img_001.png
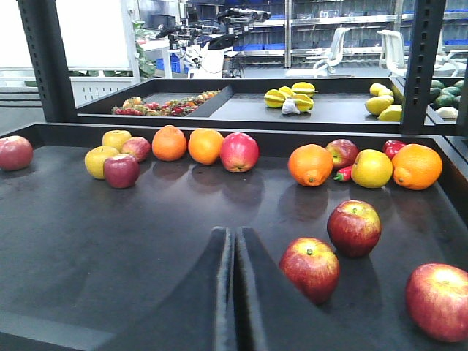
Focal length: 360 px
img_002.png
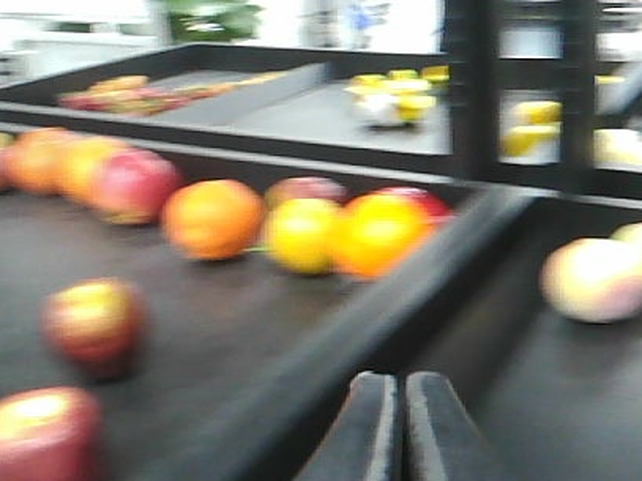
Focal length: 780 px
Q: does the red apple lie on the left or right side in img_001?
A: right
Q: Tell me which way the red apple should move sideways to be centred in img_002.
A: right
